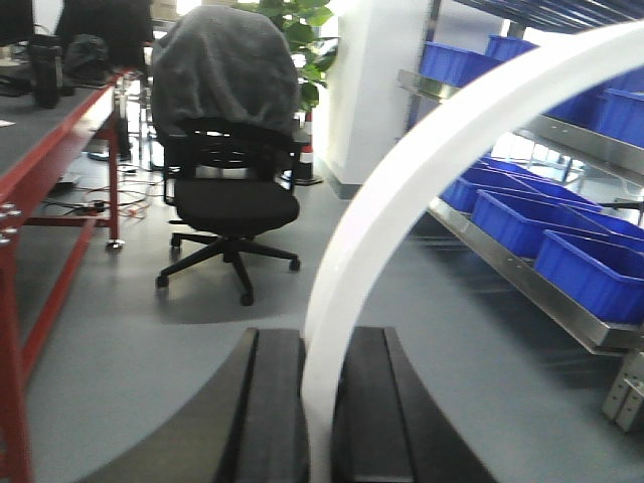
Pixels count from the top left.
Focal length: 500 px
Prompt: quick check: the spot at x=133, y=263 or the white curved PVC pipe located at x=386, y=191 closer to cam?
Response: the white curved PVC pipe located at x=386, y=191

Prompt: Determine whether the spot at x=609, y=303 is located at a distance greater than 90 centimetres from the camera. True or false?
Response: true

Prompt: Estimate the camera's range to the spot at x=511, y=414. Measure in centimeters. Roughly is fine.
Response: 173 centimetres

Prompt: Tell me the distance from the viewpoint to the spot at x=427, y=315. Measure in centimeters. Roughly is fine.
Response: 220 centimetres

Prompt: How far are the spot at x=177, y=143 and the spot at x=427, y=315 from each other? Measure in centimeters. Roughly is fine.
Response: 126 centimetres

Prompt: Find the real distance, not the image one, between the spot at x=511, y=414 and the white curved PVC pipe located at x=386, y=191. Measure in centimeters. Roughly is fine.
Response: 189 centimetres

Prompt: Depth comparison between the spot at x=227, y=286 and the spot at x=376, y=76: which is farther?
Response: the spot at x=376, y=76

